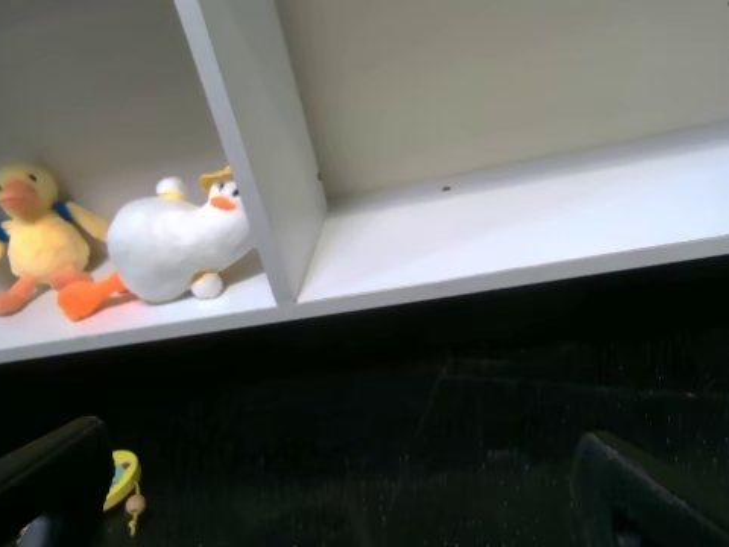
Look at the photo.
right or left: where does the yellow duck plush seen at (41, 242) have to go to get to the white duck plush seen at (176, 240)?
Right.
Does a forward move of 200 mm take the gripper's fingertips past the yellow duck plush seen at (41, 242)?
Nope.
